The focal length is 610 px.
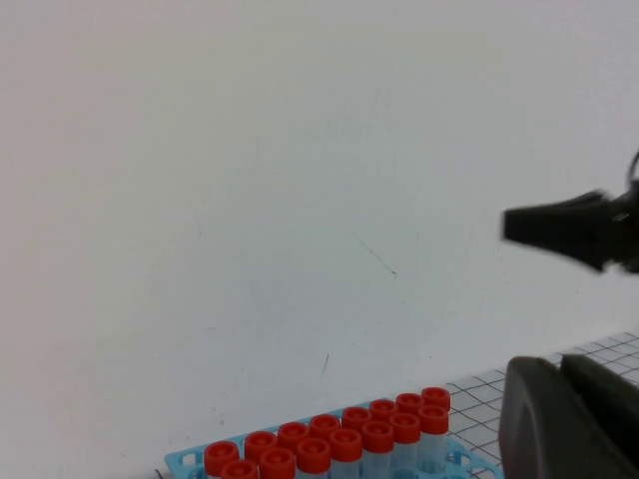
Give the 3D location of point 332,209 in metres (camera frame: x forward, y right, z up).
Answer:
(0.745, 0.013, 0.045)

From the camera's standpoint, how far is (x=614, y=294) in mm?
1063

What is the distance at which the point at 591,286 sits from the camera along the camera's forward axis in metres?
1.027

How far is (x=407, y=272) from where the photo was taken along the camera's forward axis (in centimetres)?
82.4

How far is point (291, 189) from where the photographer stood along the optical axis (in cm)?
71.1

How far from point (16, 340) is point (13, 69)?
255 millimetres

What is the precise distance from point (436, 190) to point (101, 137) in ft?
1.421

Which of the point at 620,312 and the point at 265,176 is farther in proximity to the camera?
the point at 620,312

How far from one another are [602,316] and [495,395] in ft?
1.027

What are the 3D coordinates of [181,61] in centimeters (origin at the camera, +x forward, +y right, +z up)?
(61.9, -14.3, 18.7)

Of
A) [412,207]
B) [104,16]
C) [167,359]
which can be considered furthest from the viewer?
[412,207]

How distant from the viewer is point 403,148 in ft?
2.555

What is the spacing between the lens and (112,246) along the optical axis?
2.040ft

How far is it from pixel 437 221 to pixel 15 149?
20.41 inches

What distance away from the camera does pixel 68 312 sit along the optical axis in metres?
0.612

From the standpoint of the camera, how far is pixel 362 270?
78.5 centimetres

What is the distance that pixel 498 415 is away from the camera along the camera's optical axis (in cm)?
81.4

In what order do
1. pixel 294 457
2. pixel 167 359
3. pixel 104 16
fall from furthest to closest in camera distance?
pixel 167 359 > pixel 104 16 > pixel 294 457

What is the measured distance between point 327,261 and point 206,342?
17.8cm

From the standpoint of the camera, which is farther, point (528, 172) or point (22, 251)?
point (528, 172)

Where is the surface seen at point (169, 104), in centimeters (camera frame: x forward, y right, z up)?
(62.2, -15.6, 14.4)

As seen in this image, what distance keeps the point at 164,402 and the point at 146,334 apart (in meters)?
0.084

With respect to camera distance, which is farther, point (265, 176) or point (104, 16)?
point (265, 176)
